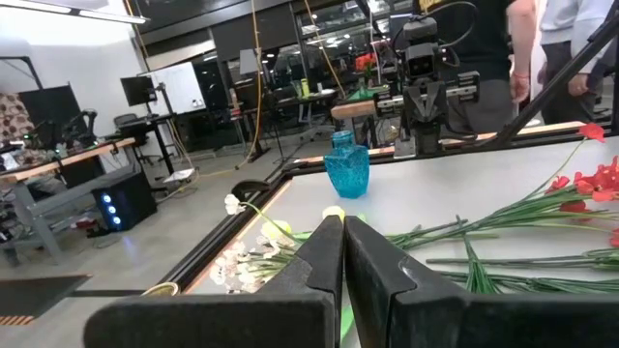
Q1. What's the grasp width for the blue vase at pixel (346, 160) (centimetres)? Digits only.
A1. 8.5

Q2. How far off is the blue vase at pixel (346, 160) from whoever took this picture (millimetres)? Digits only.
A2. 597

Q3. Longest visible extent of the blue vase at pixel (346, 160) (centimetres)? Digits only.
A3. 13.1

